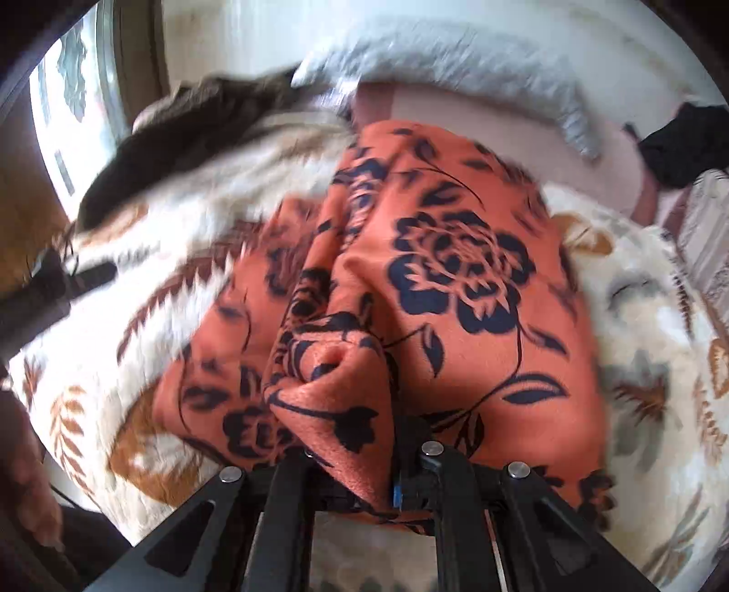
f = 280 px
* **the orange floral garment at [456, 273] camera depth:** 11.8 cm
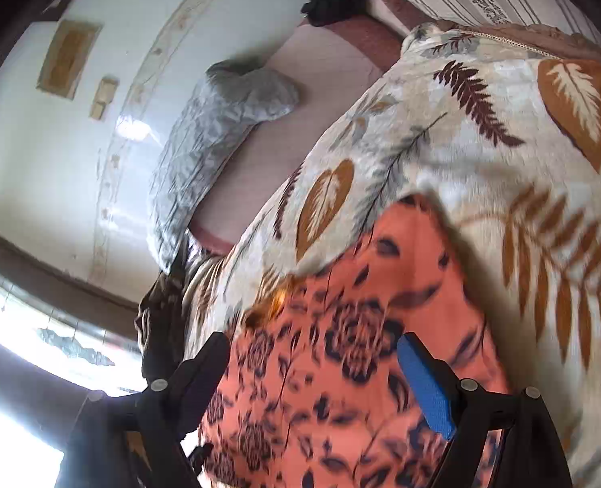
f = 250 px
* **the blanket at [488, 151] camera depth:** 18.0 cm
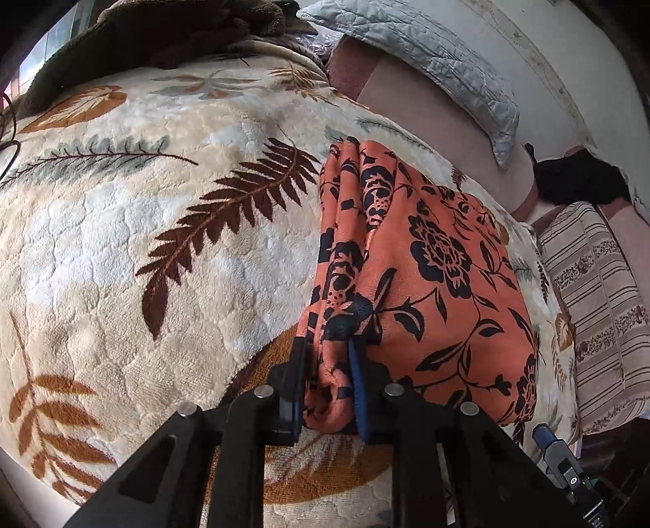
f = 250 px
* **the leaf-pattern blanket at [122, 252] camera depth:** 10.9 cm
